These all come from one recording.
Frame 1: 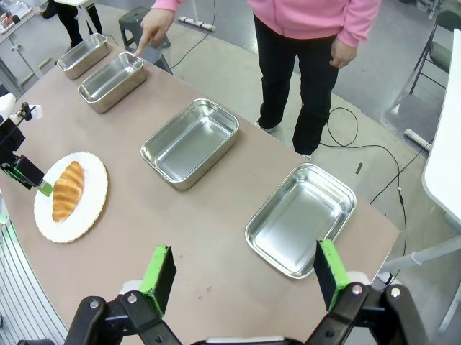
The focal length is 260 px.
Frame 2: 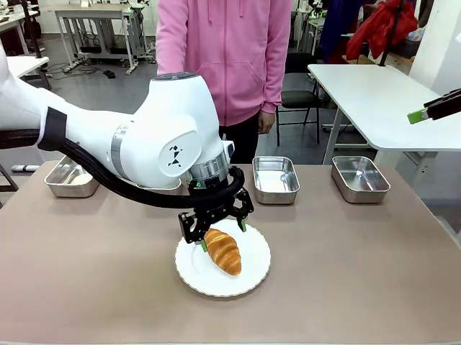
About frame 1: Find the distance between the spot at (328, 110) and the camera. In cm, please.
The depth of the spot at (328, 110) is 115.9 centimetres.
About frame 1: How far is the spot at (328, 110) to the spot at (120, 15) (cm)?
In the real scene, the spot at (328, 110) and the spot at (120, 15) are separated by 292.5 centimetres, point to point.
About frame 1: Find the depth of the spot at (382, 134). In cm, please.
Relative to the camera, the spot at (382, 134) sits at a depth of 158.2 centimetres.
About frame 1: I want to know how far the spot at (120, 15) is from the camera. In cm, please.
Looking through the camera, the spot at (120, 15) is about 262.1 centimetres away.
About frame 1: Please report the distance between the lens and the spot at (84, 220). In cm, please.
The distance from the camera to the spot at (84, 220) is 48.6 centimetres.
